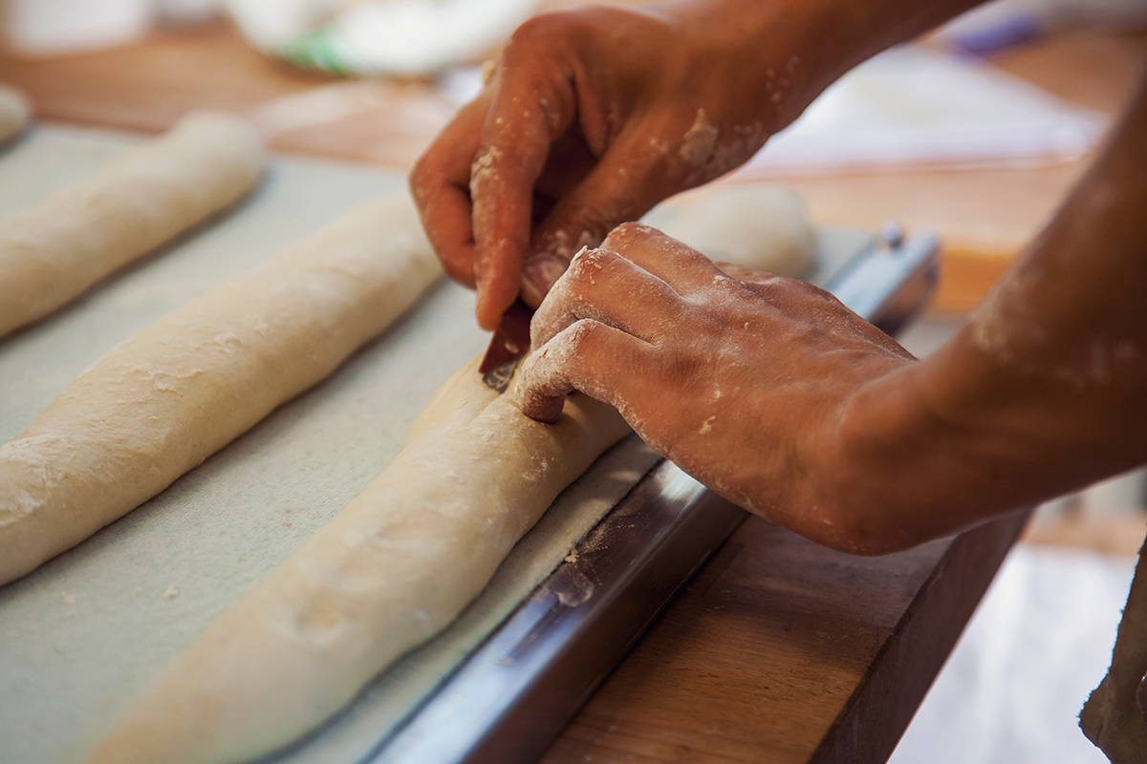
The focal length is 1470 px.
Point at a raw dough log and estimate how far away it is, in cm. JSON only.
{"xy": [746, 227], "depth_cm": 59.2}
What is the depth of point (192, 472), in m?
0.489
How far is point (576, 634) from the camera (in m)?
0.410
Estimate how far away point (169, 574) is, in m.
0.441
